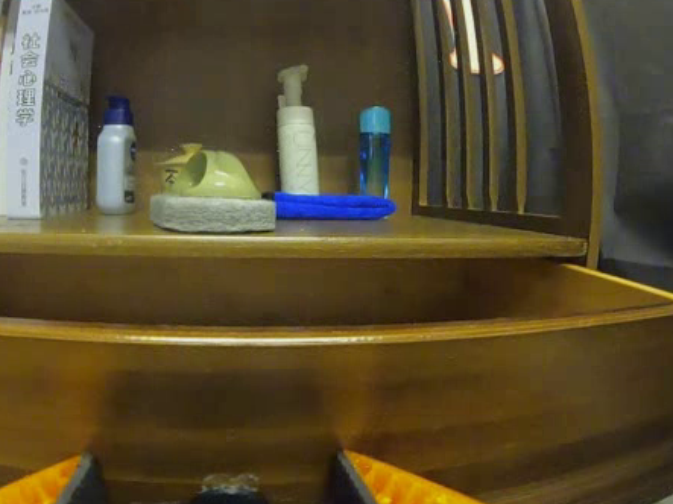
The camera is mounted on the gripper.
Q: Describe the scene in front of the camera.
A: A brown wooden cabinet has a shelf holding a thick book, several bottles, a yellowish-green object, a grey block and a folded blue cloth. Below the shelf is a partly open wooden drawer, and slats run down the right side of the cabinet. Two orange gripper fingers show at the bottom of the picture.
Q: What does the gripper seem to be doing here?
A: It seems to be opening or closing a wooden drawer.
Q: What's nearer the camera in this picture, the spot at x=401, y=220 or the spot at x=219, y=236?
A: The spot at x=219, y=236.
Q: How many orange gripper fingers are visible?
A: Two.
